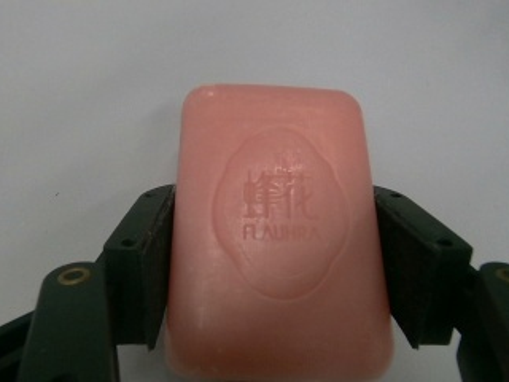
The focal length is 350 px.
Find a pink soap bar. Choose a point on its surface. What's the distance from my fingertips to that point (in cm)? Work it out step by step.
Where the fingertips would meet: at (261, 214), depth ≈ 11.4 cm
Pink soap bar: at (277, 314), depth ≈ 7.0 cm
Forward = object depth − fingertip depth = 7.0 − 11.4 = -4.4 cm
Right of the fingertips ≈ 0.0 cm
Down from the fingertips ≈ 1.7 cm
Straight-line distance = √(forward² + right² + down²) = √((-4.4)² + 0.0² + 1.7²) = 4.7 cm
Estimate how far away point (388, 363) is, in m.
0.072
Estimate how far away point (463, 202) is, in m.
0.117
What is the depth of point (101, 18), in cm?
13.7
